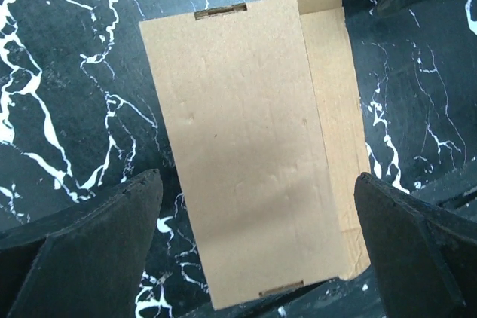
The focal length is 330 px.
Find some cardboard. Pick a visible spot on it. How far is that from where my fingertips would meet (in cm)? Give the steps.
Where the fingertips would meet: at (257, 179), depth ≈ 14.9 cm
Cardboard: at (251, 61), depth ≈ 18.8 cm
Ahead = object depth - fingertip depth = 18.8 - 14.9 = 3.9 cm
Right of the fingertips ≈ -0.4 cm
Down from the fingertips ≈ -6.3 cm
Distance = √(ahead² + right² + down²) = √(3.9² + (-0.4)² + (-6.3)²) = 7.4 cm
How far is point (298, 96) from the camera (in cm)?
19.6
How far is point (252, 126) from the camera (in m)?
0.19
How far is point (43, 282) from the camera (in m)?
0.07
